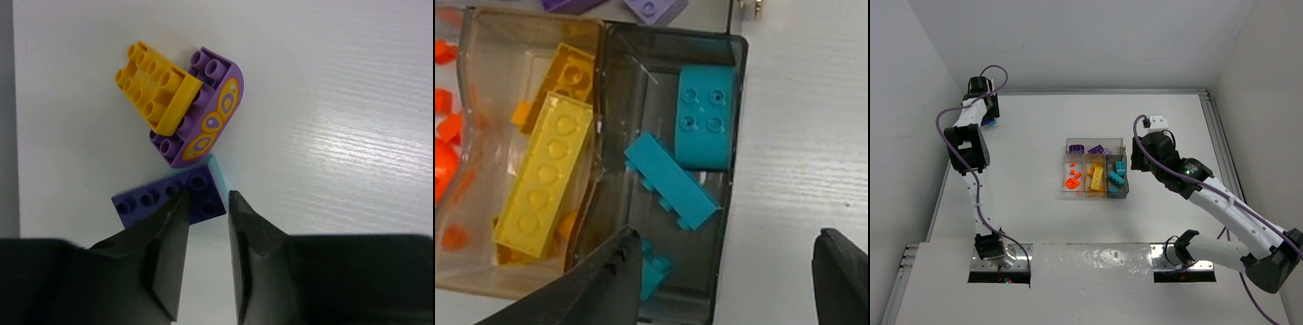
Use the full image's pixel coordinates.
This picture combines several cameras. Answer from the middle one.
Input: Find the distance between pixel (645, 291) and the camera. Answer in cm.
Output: 33.8 cm
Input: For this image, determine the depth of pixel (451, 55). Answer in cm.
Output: 40.7 cm
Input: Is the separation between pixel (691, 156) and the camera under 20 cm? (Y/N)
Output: N
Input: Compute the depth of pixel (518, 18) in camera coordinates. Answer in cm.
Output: 33.9 cm
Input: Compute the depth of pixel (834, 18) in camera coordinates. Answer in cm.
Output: 35.9 cm
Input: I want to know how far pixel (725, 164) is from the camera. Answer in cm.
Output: 33.6 cm
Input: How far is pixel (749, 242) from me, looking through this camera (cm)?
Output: 35.9 cm
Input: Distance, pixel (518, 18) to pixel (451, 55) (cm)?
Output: 9.0 cm
